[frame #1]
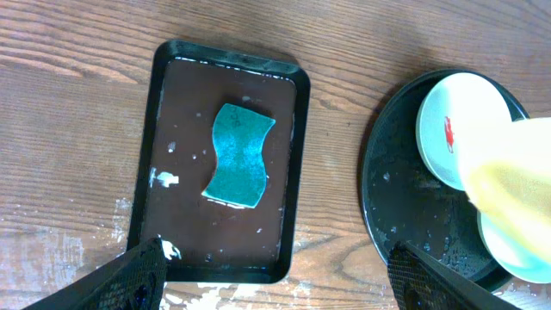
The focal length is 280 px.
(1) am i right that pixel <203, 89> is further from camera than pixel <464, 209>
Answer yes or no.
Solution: no
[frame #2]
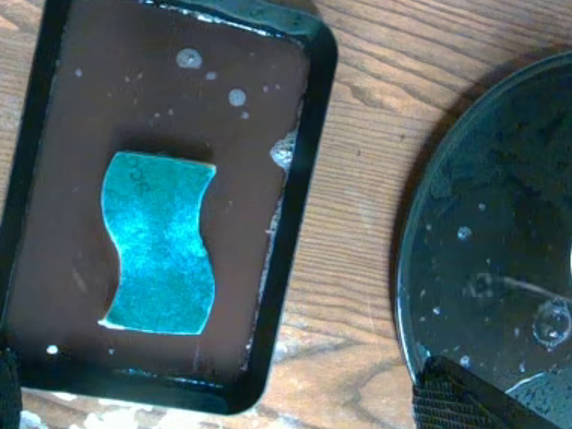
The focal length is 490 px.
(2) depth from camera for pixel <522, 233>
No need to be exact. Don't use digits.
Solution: forty-three centimetres
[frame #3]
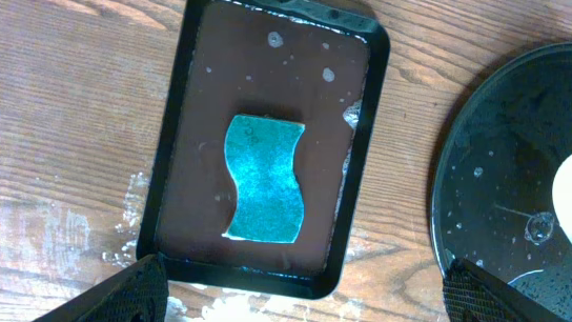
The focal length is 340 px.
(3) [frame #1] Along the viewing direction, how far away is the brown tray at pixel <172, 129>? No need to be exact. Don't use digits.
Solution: thirty-five centimetres
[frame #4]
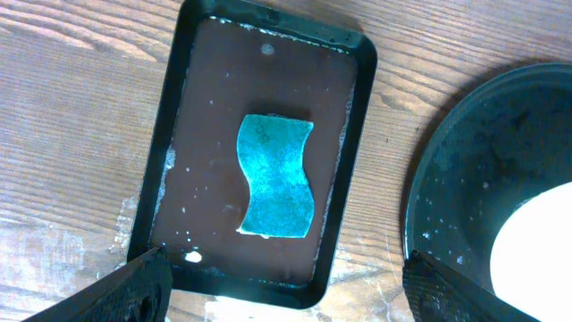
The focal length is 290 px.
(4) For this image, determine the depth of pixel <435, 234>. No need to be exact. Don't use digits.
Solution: thirty-three centimetres
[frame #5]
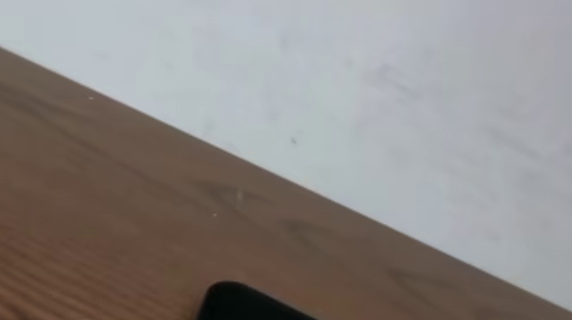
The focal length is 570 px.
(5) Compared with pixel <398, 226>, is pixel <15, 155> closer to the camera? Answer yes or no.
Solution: yes
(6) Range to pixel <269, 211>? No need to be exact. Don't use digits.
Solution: fifty-four centimetres
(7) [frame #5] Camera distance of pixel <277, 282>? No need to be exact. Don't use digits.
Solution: forty-four centimetres
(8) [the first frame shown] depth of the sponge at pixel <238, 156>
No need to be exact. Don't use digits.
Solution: thirty-five centimetres
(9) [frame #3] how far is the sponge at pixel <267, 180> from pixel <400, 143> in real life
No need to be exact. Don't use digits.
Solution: fifteen centimetres
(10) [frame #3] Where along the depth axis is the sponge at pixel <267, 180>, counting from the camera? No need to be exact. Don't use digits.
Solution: thirty-four centimetres
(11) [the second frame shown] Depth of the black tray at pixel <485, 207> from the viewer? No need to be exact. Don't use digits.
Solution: forty-one centimetres
